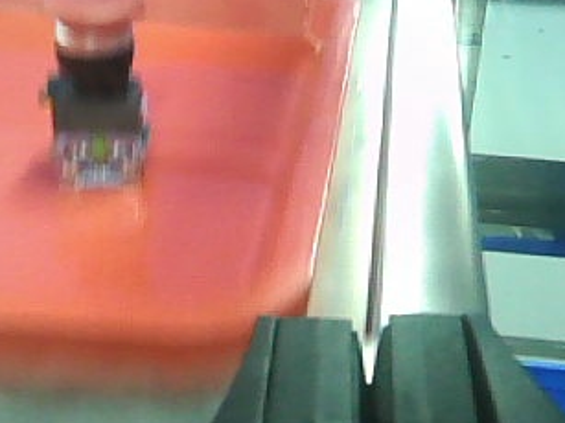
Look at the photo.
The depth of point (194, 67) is 467 millimetres.
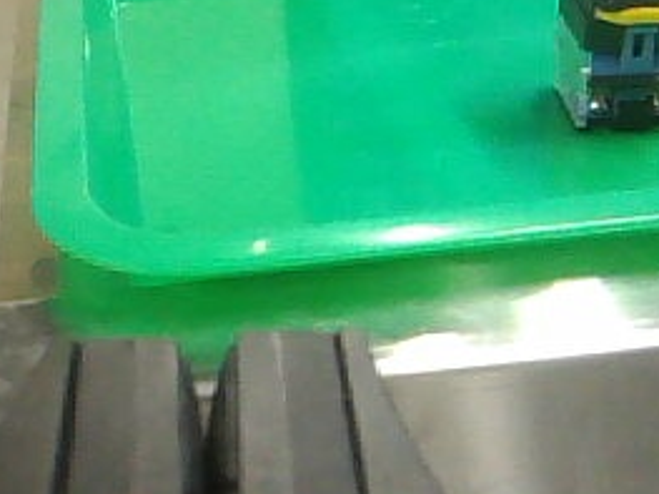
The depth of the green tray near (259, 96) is 377 millimetres.
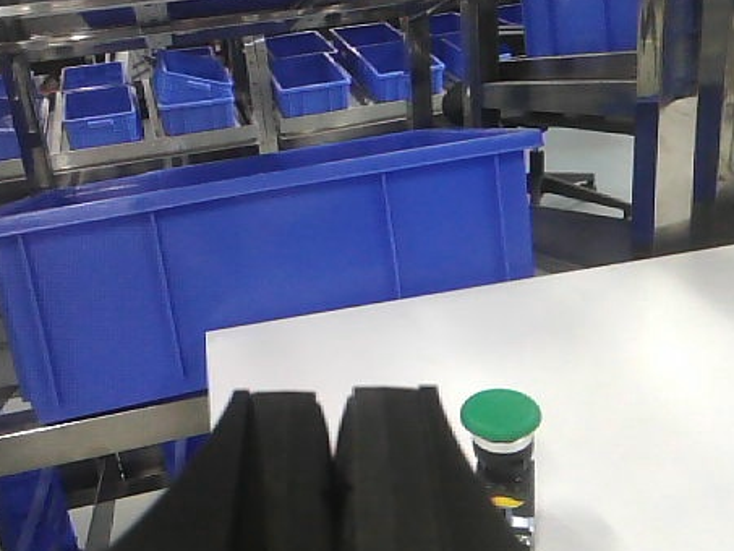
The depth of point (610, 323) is 599 millimetres.
